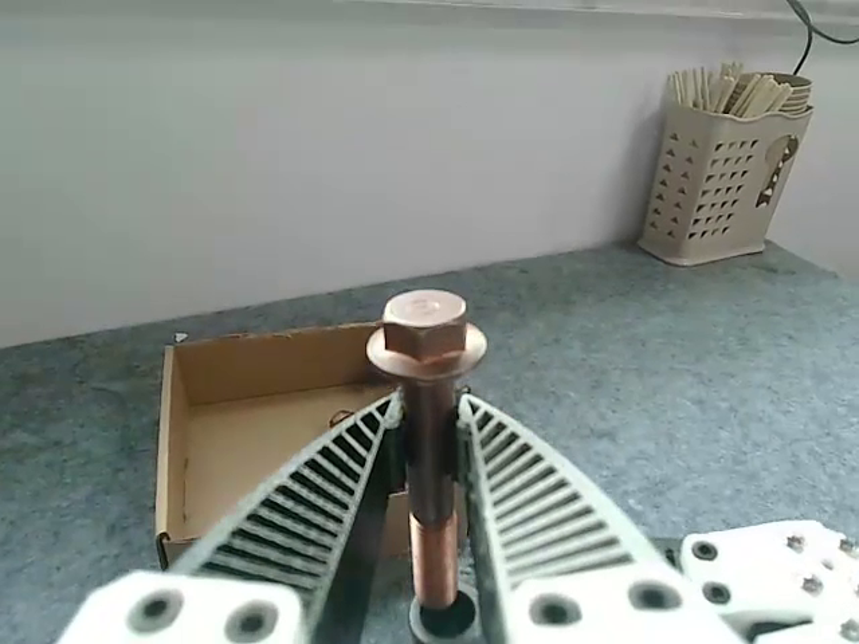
How wide does the hand have to open to take the perforated beige basket? Use cm. Tell me briefly.

For the perforated beige basket, the width is 12 cm.

What's the camera's distance to the perforated beige basket? Use cm. Tell me briefly.

The perforated beige basket lies at roughly 55 cm from the camera.

depth from camera for the copper bolt located at (424, 345)
Use cm. Tell me briefly.

From the viewpoint of this photo, the copper bolt located at (424, 345) is 11 cm away.

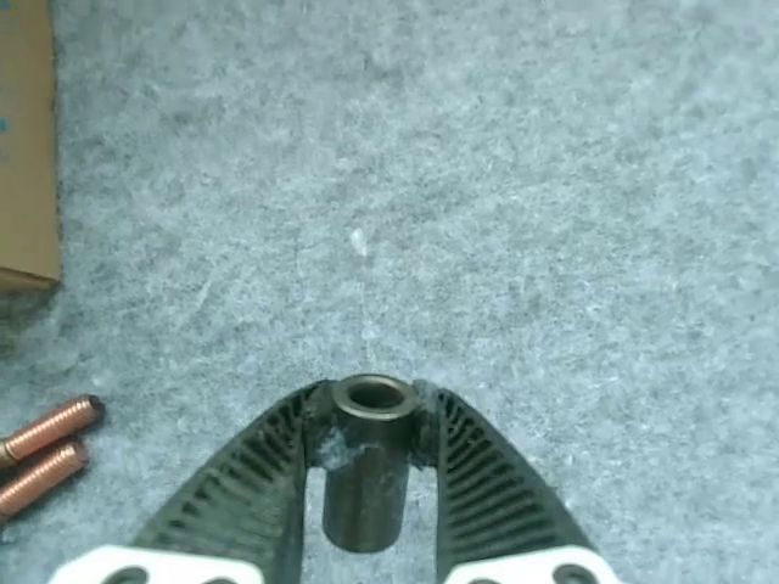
What's the camera's distance to the dark metal cylindrical sleeve located at (391, 402)? Use cm. Tell me briefly.

The dark metal cylindrical sleeve located at (391, 402) lies at roughly 12 cm from the camera.

depth from camera for the copper bolt located at (68, 459)
Use cm. Tell me briefly.

From the viewpoint of this photo, the copper bolt located at (68, 459) is 17 cm away.

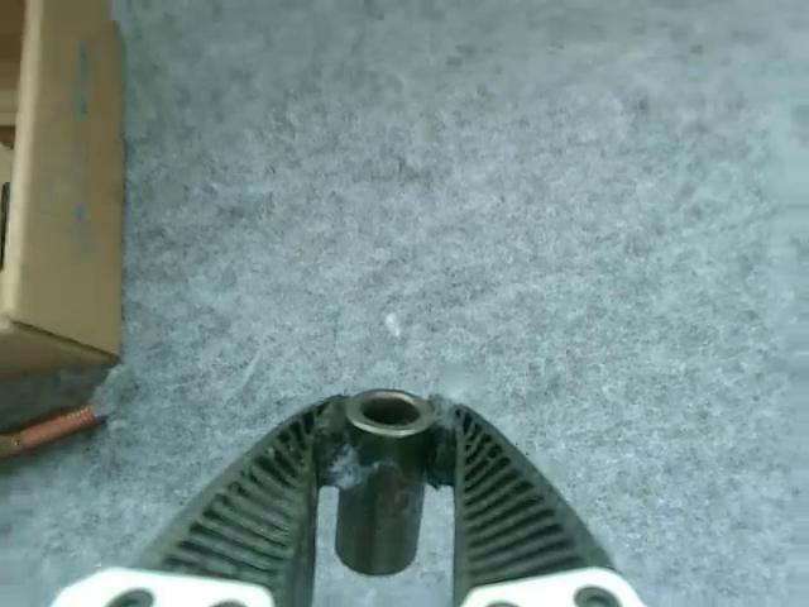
What's the camera's distance to the dark metal cylindrical sleeve? Use cm. Tell me briefly.

The dark metal cylindrical sleeve lies at roughly 12 cm from the camera.

depth from camera for the cardboard box
Use cm. Tell me briefly.

From the viewpoint of this photo, the cardboard box is 20 cm away.

